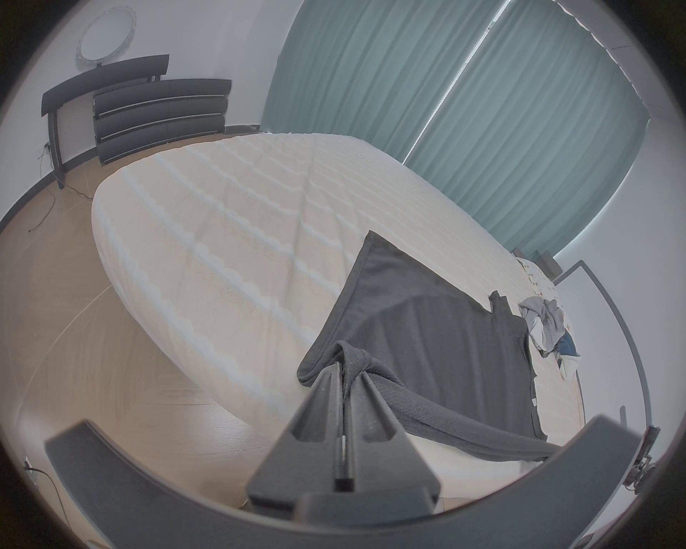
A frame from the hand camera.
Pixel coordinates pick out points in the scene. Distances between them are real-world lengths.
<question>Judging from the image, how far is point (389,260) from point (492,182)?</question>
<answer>roughly 1590mm</answer>
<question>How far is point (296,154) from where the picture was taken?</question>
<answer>roughly 472mm</answer>
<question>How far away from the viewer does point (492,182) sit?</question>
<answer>roughly 1157mm</answer>
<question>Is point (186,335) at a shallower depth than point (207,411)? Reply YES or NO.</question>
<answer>YES</answer>
